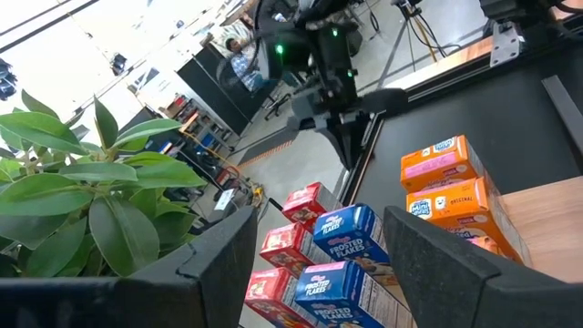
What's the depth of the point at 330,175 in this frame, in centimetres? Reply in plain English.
From where the picture was taken, the point at 330,175 is about 261.3 centimetres away.
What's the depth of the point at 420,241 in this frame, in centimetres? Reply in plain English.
From where the picture was taken, the point at 420,241 is about 8.0 centimetres away.
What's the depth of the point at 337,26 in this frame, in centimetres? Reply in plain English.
From where the picture was taken, the point at 337,26 is about 40.8 centimetres away.
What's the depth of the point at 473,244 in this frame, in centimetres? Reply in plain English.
From where the picture was taken, the point at 473,244 is about 7.5 centimetres away.
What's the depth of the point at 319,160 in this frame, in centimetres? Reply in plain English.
From where the picture was taken, the point at 319,160 is about 294.9 centimetres away.
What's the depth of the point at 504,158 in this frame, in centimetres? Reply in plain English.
From where the picture was taken, the point at 504,158 is about 45.3 centimetres away.
